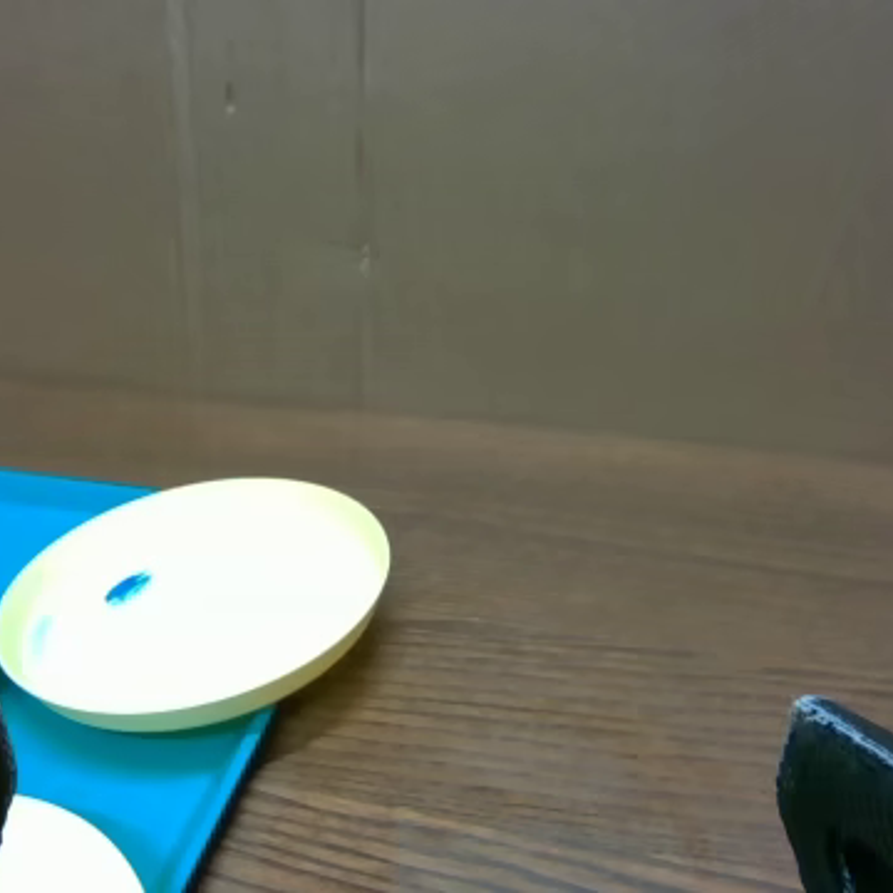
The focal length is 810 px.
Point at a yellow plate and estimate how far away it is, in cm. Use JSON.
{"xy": [197, 599], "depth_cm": 40.6}
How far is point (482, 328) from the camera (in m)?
0.61
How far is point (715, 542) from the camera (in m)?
0.48
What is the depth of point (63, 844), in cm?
25.5
